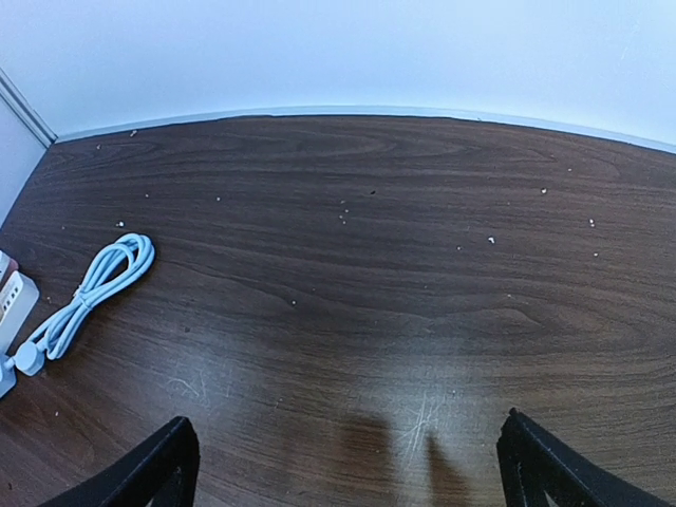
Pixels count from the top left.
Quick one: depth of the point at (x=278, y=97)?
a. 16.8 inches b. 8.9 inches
a
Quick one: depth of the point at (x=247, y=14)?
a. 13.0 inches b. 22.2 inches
a
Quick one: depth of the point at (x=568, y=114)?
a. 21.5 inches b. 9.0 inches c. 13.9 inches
c
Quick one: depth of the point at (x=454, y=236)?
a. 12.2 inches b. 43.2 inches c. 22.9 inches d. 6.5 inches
a
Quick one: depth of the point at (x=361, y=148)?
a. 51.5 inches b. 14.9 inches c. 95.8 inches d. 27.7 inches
b
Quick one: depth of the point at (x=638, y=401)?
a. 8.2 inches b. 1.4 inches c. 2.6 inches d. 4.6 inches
a
